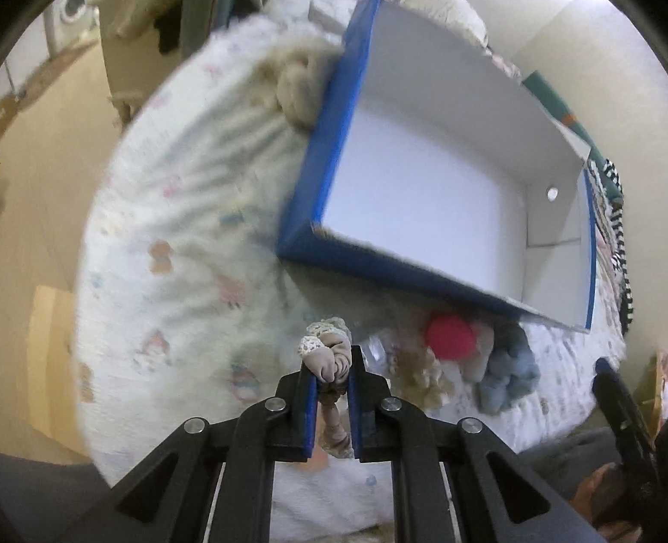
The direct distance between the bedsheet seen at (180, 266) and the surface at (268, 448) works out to 0.164 metres.
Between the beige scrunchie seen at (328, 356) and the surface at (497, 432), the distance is 0.301 metres.
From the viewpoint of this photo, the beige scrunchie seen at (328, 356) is 0.098 metres away.
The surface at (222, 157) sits 0.220 metres from the camera.
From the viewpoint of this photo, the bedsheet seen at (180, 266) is 0.179 metres away.
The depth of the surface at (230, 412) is 0.160 metres.
